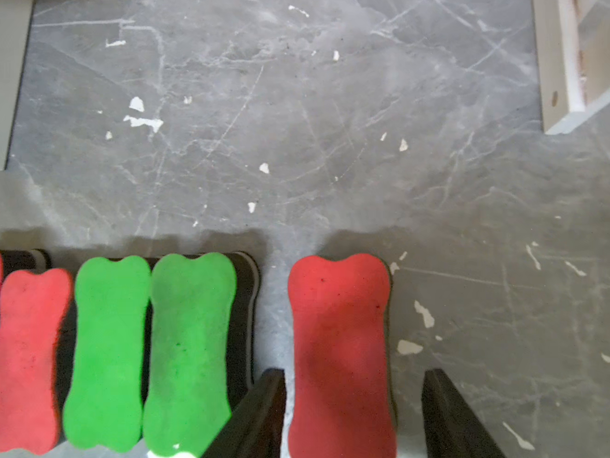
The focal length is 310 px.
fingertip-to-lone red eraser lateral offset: 0.1 inches to the left
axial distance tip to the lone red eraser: 0.5 inches
